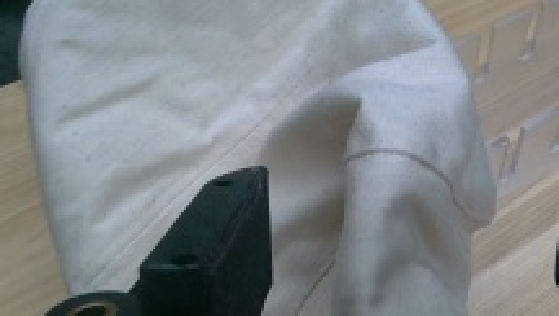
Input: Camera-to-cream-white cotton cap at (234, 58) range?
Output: 260 mm
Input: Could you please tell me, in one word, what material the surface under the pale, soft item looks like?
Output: Wood
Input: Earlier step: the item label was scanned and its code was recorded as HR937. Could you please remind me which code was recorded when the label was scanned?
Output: The recorded code was HR937.
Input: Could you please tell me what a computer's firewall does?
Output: Filters network traffic
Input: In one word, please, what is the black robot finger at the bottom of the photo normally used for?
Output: Gripping
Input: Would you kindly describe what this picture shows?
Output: A cream fabric item with visible seams lies on a light wood-grain surface, with a black gripper part in front of it and clear slotted plastic to the right.
